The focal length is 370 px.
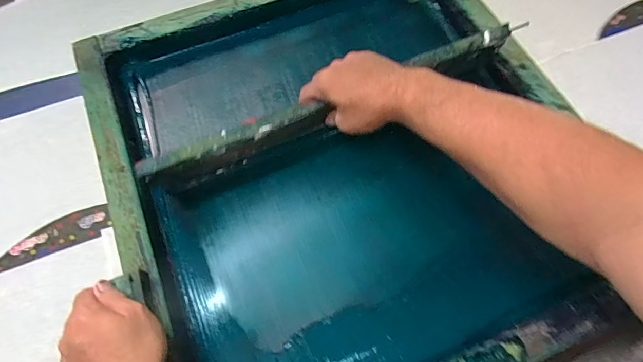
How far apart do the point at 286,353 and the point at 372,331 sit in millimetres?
106

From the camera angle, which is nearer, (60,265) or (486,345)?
(486,345)

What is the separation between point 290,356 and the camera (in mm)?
435

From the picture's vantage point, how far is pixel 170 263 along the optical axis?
48.2cm

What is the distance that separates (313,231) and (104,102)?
35.8cm

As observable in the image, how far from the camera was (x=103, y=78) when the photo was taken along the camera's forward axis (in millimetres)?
555

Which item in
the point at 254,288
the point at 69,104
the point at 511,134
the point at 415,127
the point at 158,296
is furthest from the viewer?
the point at 69,104

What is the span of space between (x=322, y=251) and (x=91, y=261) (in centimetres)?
30.4

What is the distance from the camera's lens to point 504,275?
1.478ft

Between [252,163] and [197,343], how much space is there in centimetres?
23.7

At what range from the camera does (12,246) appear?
1.641ft

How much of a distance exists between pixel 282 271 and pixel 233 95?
0.29m

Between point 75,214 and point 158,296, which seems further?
point 75,214

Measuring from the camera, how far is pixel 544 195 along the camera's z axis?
0.29 metres

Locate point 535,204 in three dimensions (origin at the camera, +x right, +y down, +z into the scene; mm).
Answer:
(175, 19, 302)

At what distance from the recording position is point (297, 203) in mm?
513

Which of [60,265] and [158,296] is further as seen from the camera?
[60,265]

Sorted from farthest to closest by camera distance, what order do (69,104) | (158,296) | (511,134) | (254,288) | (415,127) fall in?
(69,104) > (254,288) > (158,296) > (415,127) > (511,134)

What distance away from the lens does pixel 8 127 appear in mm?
578

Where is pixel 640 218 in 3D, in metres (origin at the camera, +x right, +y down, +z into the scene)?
(0.214, 0.025, 0.248)

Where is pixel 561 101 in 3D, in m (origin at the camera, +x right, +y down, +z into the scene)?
(0.338, -0.112, 0.520)

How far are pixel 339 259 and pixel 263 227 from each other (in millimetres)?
111

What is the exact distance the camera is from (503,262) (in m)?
0.46
